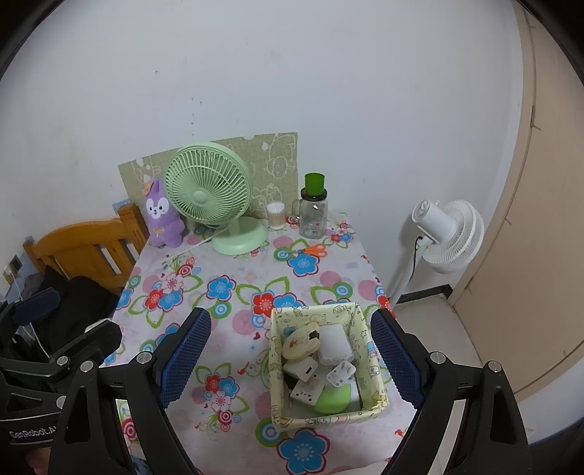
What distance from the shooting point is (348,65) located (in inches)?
17.95

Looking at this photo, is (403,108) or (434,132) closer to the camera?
(403,108)

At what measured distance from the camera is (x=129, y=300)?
1.627 ft

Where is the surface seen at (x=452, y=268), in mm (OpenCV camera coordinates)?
(548, 61, 617)

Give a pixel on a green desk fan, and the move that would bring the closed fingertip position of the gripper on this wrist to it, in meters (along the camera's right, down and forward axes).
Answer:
(212, 197), offset (-0.169, -0.149, 0.328)

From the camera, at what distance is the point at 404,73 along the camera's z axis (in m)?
0.460

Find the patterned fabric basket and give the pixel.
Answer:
[371,378]

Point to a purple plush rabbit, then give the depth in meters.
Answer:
(162, 216), 0.598 meters

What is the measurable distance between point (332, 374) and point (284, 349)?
0.101m

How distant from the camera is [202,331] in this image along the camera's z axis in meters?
0.100

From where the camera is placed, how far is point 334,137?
1.987 ft

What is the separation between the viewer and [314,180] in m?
0.553

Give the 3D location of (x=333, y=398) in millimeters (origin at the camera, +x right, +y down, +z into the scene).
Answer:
(71, 244, 308)

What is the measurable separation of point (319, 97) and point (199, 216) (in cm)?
45.7

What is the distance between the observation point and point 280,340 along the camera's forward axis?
36.7 cm

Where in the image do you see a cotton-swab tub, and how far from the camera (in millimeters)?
[276, 216], 672 millimeters

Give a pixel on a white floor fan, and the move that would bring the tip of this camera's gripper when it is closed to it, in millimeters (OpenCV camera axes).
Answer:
(447,238), offset (546, -78, 513)

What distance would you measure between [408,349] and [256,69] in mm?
655

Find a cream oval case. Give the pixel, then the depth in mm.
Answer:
(301,342), 354 mm

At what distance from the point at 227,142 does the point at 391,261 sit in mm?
856

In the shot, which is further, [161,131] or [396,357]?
[161,131]

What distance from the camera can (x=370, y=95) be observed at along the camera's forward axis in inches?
20.43
